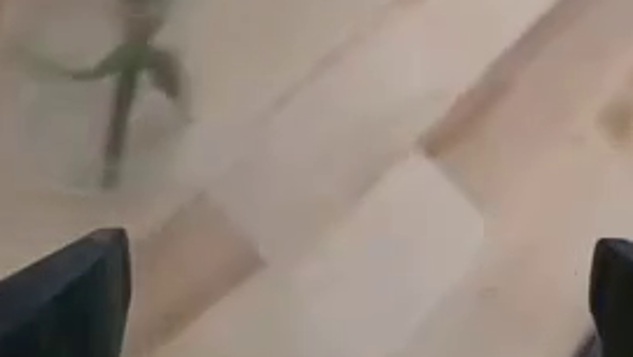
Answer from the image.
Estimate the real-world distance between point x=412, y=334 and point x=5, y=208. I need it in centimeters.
13.8 cm
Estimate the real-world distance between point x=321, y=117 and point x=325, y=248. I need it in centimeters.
4.7 cm
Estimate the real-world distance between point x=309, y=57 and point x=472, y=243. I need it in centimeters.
9.0 cm
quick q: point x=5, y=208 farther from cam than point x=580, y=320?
nope
